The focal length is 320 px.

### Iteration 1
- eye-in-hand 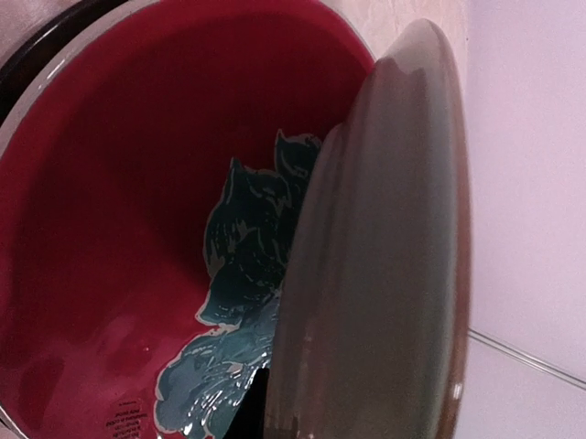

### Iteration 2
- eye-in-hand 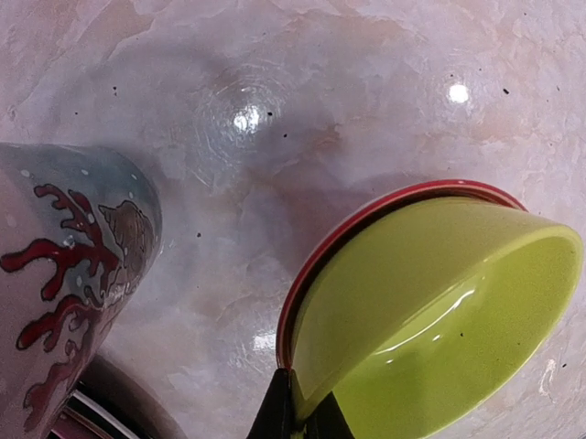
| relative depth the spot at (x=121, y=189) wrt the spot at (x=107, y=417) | -0.027 m. |
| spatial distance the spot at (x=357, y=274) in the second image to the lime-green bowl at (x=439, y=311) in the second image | 0.086 m. |
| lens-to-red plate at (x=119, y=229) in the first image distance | 0.087 m. |
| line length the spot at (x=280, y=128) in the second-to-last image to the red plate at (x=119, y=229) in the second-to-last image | 0.069 m. |
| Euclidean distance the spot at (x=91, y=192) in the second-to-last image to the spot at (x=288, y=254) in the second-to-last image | 0.093 m. |
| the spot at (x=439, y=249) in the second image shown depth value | 0.064 m. |
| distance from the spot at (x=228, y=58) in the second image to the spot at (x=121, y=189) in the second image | 0.075 m. |
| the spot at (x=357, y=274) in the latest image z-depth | 0.074 m. |
